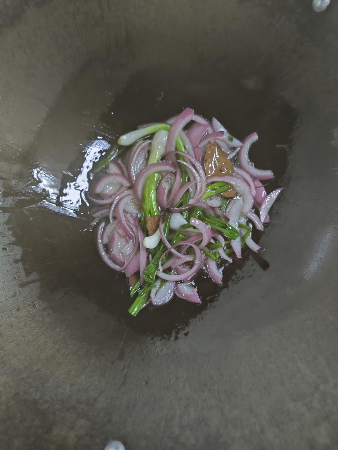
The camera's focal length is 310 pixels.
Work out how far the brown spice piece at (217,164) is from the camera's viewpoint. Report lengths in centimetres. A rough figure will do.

31 centimeters

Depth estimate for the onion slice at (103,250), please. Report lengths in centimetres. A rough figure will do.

31 centimeters

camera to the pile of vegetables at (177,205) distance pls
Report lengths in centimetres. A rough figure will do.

30 centimeters

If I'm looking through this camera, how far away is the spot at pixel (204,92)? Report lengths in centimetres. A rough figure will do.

32 centimeters

